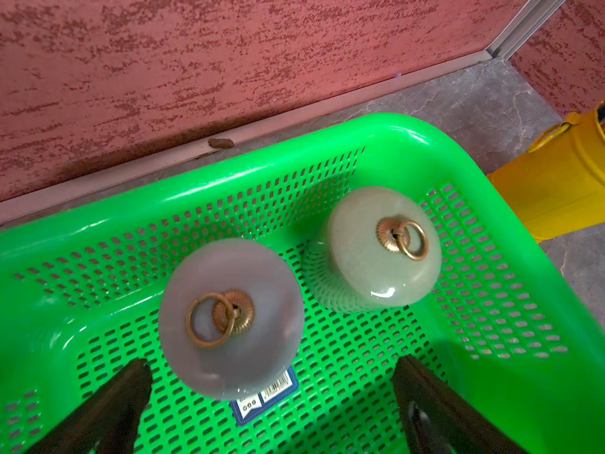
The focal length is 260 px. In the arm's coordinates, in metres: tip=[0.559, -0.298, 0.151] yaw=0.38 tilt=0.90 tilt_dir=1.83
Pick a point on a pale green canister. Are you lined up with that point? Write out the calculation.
Pale green canister: at (379, 243)
Where the gripper would land if it went straight down: (261, 363)
Gap right in the picture ≈ 0.073 m
Gap up in the picture ≈ 0.061 m
Picture right, in the arm's axes = (cos(yaw), sin(yaw)) = (cos(0.38), sin(0.38)) = (0.929, 0.371)
Picture up, in the arm's axes = (-sin(yaw), cos(yaw)) = (-0.371, 0.929)
Move = gap right × picture right + gap up × picture up = 0.073 × (0.929, 0.371) + 0.061 × (-0.371, 0.929) = (0.045, 0.084) m
New position = tip + move = (0.559, -0.298) + (0.045, 0.084) = (0.604, -0.214) m
Distance to move = √(0.045² + 0.084²) = 0.095 m
Lined up (within 0.02 m)? 0.095 ≥ 0.02, so no
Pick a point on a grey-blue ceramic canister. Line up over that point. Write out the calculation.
Grey-blue ceramic canister: at (232, 318)
Where the gripper would land if it went straight down: (261, 363)
Gap right in the picture ≈ -0.016 m
Gap up in the picture ≈ 0.019 m
Picture right, in the arm's axes = (cos(yaw), sin(yaw)) = (cos(0.38), sin(0.38)) = (0.929, 0.371)
Picture up, in the arm's axes = (-sin(yaw), cos(yaw)) = (-0.371, 0.929)
Move = gap right × picture right + gap up × picture up = -0.016 × (0.929, 0.371) + 0.019 × (-0.371, 0.929) = (-0.022, 0.012) m
New position = tip + move = (0.559, -0.298) + (-0.022, 0.012) = (0.537, -0.286) m
Distance to move = √((-0.022)² + 0.012²) = 0.025 m
Lined up before moving (within 0.02 m)? 0.025 ≥ 0.02, so no
